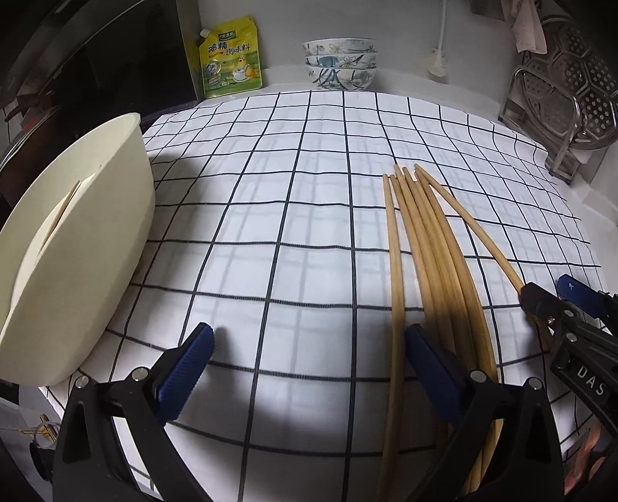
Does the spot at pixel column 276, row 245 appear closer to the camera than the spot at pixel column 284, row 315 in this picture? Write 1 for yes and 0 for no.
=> 0
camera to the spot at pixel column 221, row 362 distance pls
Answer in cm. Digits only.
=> 10.6
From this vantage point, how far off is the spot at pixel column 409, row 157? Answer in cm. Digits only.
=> 20.6
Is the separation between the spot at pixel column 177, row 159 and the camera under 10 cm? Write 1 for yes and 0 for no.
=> 0
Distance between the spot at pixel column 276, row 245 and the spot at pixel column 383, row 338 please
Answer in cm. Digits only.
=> 8.4
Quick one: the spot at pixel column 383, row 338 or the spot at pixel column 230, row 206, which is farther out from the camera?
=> spot at pixel column 230, row 206
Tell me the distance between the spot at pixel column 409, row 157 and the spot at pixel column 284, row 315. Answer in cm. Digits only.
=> 19.2
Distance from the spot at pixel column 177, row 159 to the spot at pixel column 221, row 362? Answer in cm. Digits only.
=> 22.9
